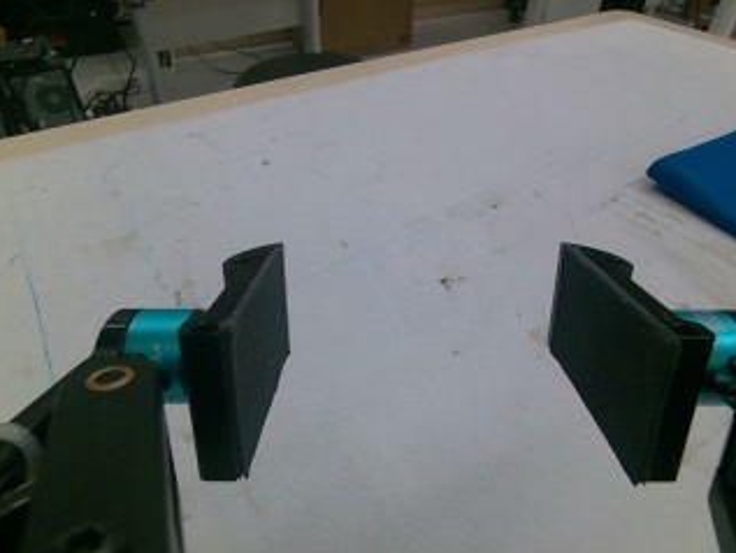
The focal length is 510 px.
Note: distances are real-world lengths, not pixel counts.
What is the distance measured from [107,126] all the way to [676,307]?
0.384 metres

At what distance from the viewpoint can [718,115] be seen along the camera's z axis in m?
0.398

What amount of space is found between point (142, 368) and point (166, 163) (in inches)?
11.56

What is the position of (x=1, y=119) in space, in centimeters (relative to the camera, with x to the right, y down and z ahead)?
(-82.3, -35.2, 113.6)

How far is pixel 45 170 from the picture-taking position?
324 millimetres

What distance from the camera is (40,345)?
21.7 centimetres

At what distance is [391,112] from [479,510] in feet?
0.997

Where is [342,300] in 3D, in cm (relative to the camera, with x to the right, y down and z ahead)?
(-1.2, 1.1, 23.9)

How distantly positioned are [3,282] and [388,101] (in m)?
0.291

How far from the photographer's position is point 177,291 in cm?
24.2

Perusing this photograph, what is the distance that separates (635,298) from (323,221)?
0.707 feet

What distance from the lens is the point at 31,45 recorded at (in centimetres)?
132.1

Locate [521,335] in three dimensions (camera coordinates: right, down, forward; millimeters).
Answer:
(68, 26, 223)

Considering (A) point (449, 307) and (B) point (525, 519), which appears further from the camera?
(A) point (449, 307)

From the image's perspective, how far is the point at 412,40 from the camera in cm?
237.7

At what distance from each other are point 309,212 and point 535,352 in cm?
14.7

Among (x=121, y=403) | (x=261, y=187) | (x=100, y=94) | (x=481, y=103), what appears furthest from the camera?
(x=100, y=94)

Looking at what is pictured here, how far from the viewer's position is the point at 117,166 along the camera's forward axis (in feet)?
1.076

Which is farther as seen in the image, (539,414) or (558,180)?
(558,180)

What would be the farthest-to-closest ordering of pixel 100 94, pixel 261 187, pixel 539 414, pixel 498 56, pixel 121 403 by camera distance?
1. pixel 100 94
2. pixel 498 56
3. pixel 261 187
4. pixel 539 414
5. pixel 121 403

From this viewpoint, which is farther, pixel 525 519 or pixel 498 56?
pixel 498 56

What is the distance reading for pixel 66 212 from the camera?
0.290 meters

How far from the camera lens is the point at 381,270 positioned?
255mm
